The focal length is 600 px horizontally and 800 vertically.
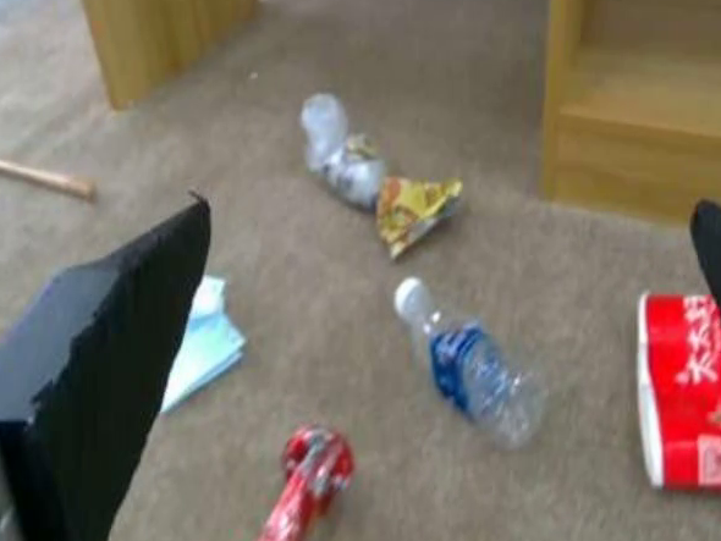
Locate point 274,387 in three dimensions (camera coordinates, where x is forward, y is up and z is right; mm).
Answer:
(542, -79, -77)

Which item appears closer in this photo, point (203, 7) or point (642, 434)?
point (642, 434)

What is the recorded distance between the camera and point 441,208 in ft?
2.088

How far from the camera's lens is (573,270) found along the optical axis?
585 mm

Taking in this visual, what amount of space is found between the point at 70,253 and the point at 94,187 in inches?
3.82

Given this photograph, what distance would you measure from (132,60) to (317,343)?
583mm

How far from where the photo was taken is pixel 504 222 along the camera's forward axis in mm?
648

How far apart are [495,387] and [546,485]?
2.62 inches

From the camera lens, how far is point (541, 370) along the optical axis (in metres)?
0.512

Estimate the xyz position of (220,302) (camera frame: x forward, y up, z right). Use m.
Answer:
(0.565, -0.022, -0.131)

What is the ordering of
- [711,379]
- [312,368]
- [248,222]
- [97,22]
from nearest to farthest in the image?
[711,379] → [312,368] → [248,222] → [97,22]

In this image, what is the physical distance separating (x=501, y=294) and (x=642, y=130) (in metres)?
0.197

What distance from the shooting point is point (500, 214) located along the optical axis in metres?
0.659

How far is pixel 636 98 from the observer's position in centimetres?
60.7

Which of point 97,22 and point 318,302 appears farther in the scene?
point 97,22

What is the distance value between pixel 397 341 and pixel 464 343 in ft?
0.346

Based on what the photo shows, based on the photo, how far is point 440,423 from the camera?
19.37 inches

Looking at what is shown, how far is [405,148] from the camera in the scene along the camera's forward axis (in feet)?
2.544

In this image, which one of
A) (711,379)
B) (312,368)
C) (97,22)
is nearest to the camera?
(711,379)

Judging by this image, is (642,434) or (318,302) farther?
(318,302)

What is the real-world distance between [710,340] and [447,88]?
0.510 metres

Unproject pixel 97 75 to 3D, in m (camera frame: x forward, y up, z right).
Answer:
(1.055, 0.261, -0.466)

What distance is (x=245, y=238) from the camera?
2.259ft
